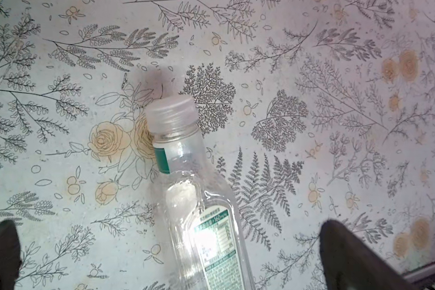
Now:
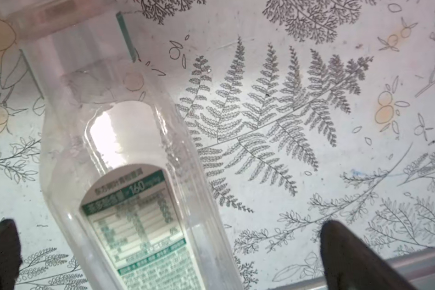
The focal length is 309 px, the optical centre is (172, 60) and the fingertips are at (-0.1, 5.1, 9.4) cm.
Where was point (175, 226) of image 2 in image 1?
[231, 242]
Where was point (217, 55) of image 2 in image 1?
[229, 157]
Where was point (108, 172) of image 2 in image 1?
[206, 208]
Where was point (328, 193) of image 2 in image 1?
[288, 249]
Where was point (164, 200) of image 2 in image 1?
[227, 226]
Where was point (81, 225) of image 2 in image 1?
[191, 238]
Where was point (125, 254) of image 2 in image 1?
[209, 258]
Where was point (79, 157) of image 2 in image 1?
[192, 201]
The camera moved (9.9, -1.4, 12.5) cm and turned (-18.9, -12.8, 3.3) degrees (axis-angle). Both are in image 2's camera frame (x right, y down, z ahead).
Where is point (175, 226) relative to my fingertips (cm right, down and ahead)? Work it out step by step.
Match in image 1: (231, 242)
Lens distortion: small
Corrected for the turn = (231, 242) rotated by (18.9, 12.8, -3.3) degrees = (302, 125)
Parallax in x = 302 - 175 = 127 px
Pixels from centre = 302 - 172 = 130 px
Depth = (focal length * move right - pixels from centre * move ahead) / parallax = (309 * 9.9 - 130 * 12.5) / 127 = (3059.1 - 1625) / 127 = 1434.1 / 127 = 11.3 cm
Right of the camera ~ 0.1 cm
Down from the camera ~ 5.6 cm
Offset = (right, down, depth) - fingertips = (0.1, 5.6, 11.3) - (-0.1, 5.1, 9.4) = (0.2, 0.5, 1.9) cm
Between the fingers? maybe
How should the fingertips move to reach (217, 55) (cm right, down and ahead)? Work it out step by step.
Match in image 1: (229, 157)
Lens distortion: small
Corrected for the turn = (229, 157) rotated by (18.9, 12.8, -3.3) degrees = (304, 49)
Parallax in x = 304 - 217 = 87 px
Pixels from centre = 304 - 172 = 132 px
Depth = (focal length * move right - pixels from centre * move ahead) / parallax = (309 * 9.9 - 132 * 12.5) / 87 = (3059.1 - 1650) / 87 = 1409.1 / 87 = 16.2 cm
Right of the camera = (x - centre x) * depth / focal length = (217 - 172) * 16.2 / 309 = 2.4 cm
Down from the camera = (y - centre y) * depth / focal length = (55 - 60) * 16.2 / 309 = -0.3 cm
Offset = (right, down, depth) - fingertips = (2.4, -0.3, 16.2) - (-0.1, 5.1, 9.4) = (2.5, -5.4, 6.8) cm
Between the fingers? no
